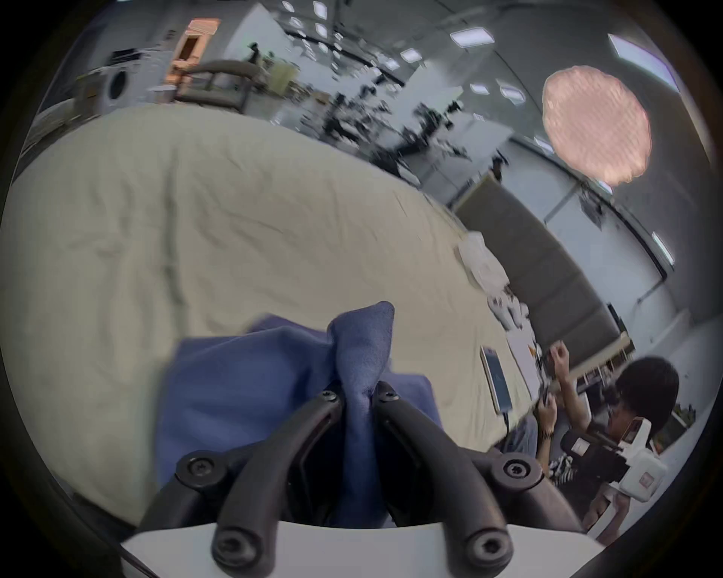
Q1. Measure how much further back the surface at (300, 323) is relative to the surface at (212, 355).
A1. approximately 92 millimetres

Q2. From where this photo was taken, how far away is the surface at (256, 129)?
A2. approximately 568 millimetres

Q3. Need depth of the surface at (459, 152) from the camera.
A3. approximately 2161 millimetres

Q4. Please tell me whether the surface at (191, 288) or the surface at (485, 216) is farther from the camera.
A4. the surface at (485, 216)

Q5. how far away is the surface at (224, 304) from the camera in this shot
A5. approximately 192 millimetres

Q6. How far does the surface at (224, 304) sit from the surface at (212, 355)?
A6. approximately 70 millimetres

